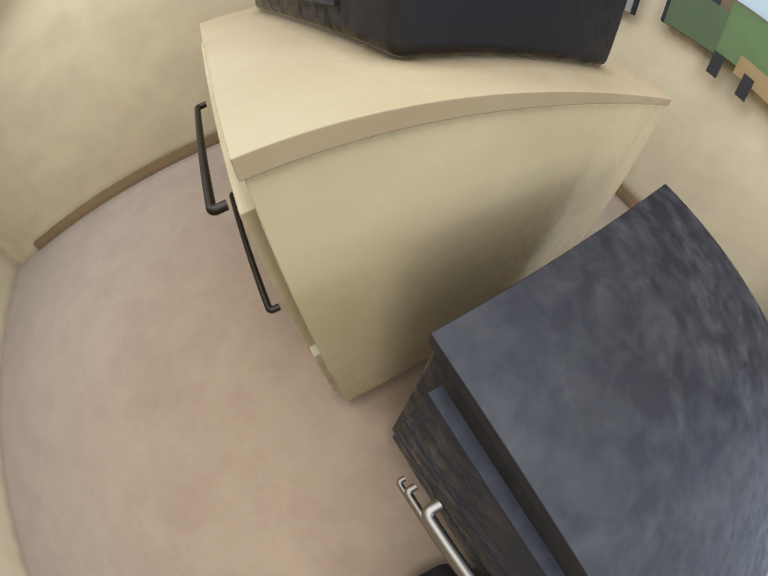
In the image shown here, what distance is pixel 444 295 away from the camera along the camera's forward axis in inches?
26.83

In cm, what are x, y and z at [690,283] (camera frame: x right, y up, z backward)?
(44.4, 0.7, -29.3)

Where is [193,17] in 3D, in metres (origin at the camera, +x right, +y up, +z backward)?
(-1.146, 1.628, -1.102)

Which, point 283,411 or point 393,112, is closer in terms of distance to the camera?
point 393,112

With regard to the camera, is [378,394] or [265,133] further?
[378,394]

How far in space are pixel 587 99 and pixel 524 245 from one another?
411 millimetres

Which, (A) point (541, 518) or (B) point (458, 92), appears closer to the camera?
(A) point (541, 518)

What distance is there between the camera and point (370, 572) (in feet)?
2.379

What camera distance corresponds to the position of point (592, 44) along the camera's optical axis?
0.382 meters

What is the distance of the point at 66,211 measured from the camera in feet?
4.721

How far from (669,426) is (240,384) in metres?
1.222

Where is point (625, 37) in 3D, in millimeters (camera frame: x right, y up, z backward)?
(1518, 1575, -1058)

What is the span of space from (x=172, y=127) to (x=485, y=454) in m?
2.436

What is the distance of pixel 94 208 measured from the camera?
1589 millimetres

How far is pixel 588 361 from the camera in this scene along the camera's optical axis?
0.242 metres

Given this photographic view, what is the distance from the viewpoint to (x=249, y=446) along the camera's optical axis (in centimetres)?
94.0

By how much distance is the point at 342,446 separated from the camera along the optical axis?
96.4 centimetres

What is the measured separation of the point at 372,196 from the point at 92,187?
8.299ft

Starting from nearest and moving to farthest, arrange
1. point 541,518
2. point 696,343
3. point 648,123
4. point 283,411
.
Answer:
point 541,518 < point 696,343 < point 648,123 < point 283,411

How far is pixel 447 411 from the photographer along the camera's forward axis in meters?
0.288

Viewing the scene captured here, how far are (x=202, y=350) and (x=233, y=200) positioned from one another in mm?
640

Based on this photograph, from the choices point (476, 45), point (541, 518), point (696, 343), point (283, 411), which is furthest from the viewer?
point (283, 411)

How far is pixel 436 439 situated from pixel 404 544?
0.790 metres
